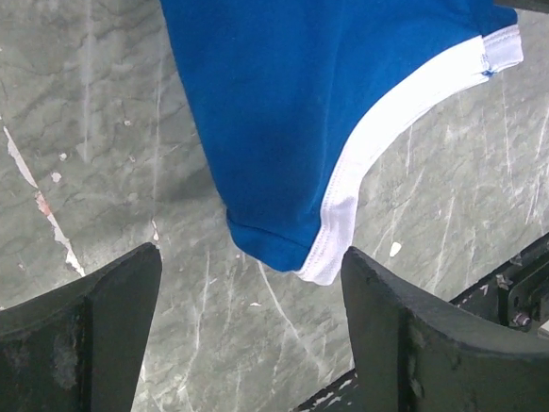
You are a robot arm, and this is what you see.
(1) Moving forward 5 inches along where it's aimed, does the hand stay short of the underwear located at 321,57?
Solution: No.
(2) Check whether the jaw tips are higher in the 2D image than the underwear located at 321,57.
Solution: No.
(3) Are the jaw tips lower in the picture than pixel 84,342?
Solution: No.
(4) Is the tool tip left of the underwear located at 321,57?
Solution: Yes.
